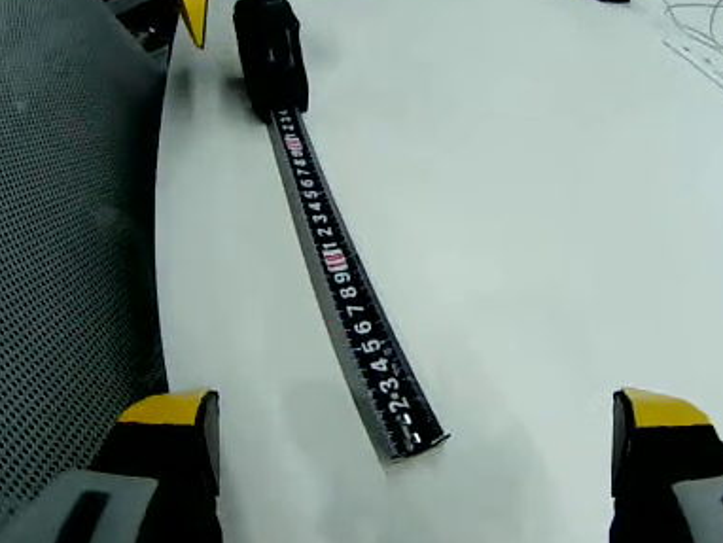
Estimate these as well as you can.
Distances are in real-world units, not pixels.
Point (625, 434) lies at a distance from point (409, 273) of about 14 centimeters.
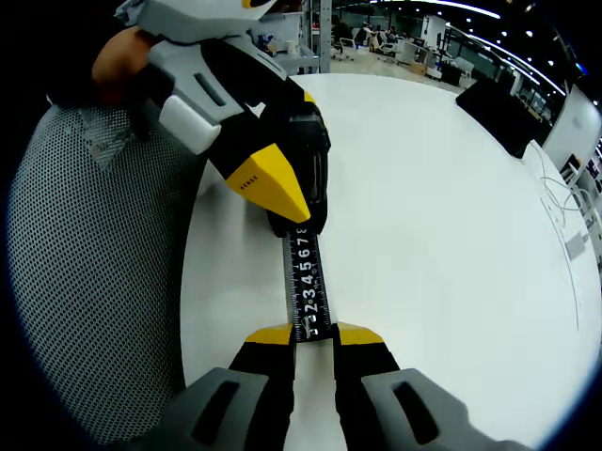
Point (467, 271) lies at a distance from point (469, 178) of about 14 centimeters.
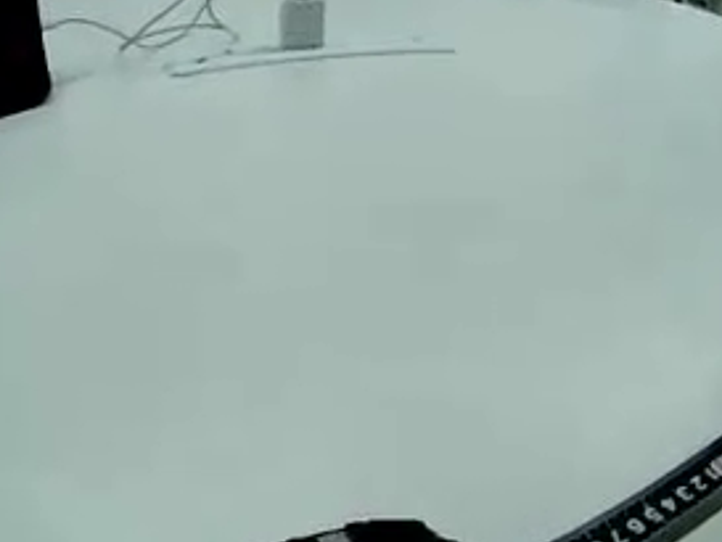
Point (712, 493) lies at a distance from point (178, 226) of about 29 centimeters.
